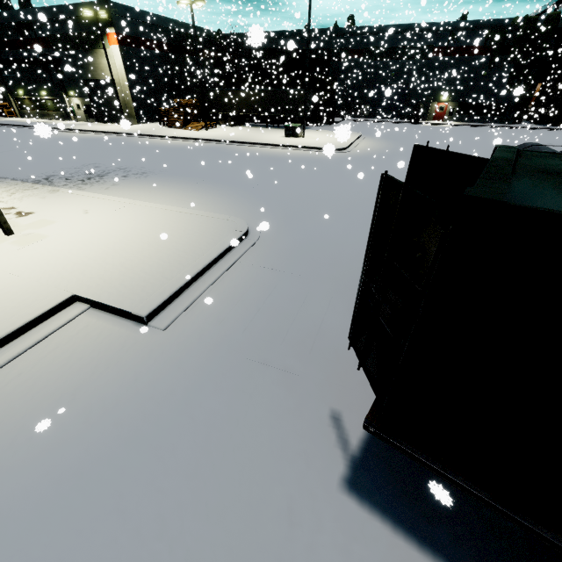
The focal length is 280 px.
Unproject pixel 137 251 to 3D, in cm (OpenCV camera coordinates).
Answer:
(-402, -82, 786)

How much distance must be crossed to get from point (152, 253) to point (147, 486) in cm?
578

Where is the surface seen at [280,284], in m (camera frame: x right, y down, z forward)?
(-0.01, 0.08, 7.07)

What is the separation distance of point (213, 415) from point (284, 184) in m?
12.4

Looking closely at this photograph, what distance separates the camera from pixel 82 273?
6.91 meters

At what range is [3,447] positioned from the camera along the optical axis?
3.83 m

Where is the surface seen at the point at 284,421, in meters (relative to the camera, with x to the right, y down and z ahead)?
(0.05, 2.07, 4.16)

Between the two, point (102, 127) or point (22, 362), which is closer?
point (22, 362)

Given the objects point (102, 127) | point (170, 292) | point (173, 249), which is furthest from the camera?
point (102, 127)

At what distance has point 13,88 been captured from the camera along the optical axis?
38.5m

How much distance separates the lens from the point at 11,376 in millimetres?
4766

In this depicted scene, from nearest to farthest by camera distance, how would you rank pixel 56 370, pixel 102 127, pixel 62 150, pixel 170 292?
pixel 56 370, pixel 170 292, pixel 62 150, pixel 102 127

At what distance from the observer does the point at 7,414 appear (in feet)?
13.8

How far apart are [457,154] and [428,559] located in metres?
4.33

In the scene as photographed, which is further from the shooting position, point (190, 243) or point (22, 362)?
point (190, 243)

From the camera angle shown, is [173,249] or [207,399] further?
[173,249]

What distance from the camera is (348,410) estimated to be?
430 cm

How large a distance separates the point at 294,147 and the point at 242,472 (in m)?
23.4

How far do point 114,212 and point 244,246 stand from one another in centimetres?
542

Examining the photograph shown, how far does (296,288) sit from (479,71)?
47.9 metres

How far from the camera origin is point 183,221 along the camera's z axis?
9641 millimetres

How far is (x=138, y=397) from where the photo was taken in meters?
4.46

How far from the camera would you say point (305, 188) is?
1389cm
